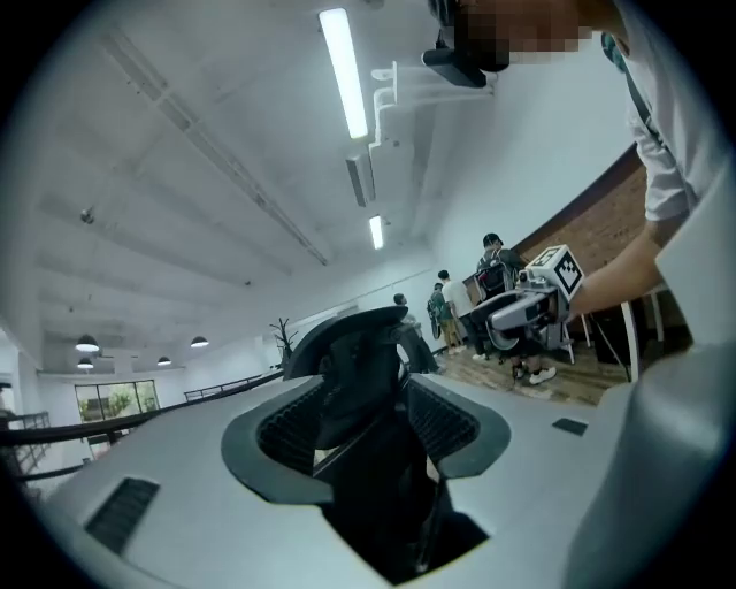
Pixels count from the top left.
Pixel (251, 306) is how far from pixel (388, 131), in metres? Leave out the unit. 6.70
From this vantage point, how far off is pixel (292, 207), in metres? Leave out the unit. 3.29
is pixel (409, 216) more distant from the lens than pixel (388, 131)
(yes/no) Yes.
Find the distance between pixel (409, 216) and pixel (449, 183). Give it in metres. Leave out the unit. 1.44
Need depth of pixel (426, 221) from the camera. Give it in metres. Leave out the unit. 5.13
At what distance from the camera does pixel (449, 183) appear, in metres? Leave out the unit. 3.55
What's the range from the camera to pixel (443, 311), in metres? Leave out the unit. 5.24
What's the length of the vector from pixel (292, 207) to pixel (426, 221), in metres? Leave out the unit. 3.91
